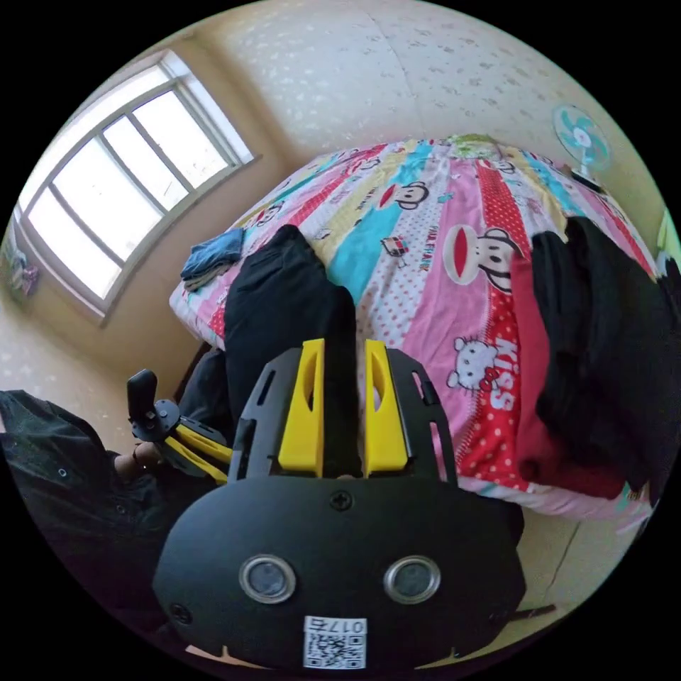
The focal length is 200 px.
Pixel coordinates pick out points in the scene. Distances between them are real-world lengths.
the spot at (360, 293) distance from the spot at (501, 433):
0.380 metres
the spot at (209, 211)–the spot at (470, 358) distance:
2.318 metres
range delta the spot at (303, 220) minus the spot at (501, 433):
0.519 metres
sensor-to-spot at (360, 293) distance:
0.436 metres
the spot at (209, 211) distance from lens:
1.415 metres
the spot at (304, 191) z distance from camera:
0.975 metres
